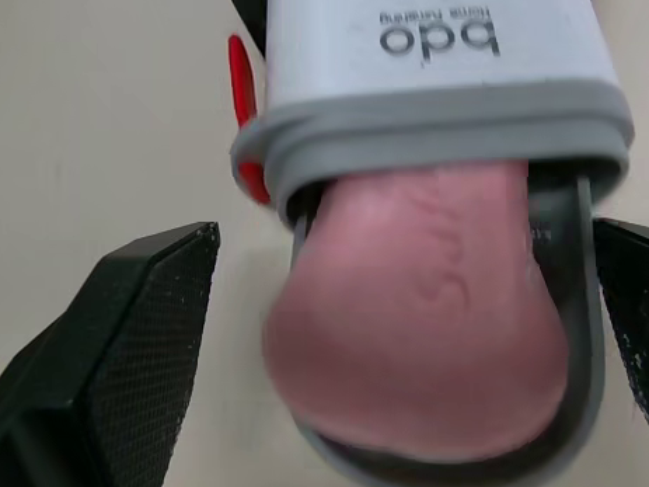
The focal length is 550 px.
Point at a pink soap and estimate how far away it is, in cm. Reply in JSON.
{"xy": [415, 340], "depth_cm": 7.3}
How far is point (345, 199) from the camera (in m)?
0.085
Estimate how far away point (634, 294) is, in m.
0.086
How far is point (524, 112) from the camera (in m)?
0.084
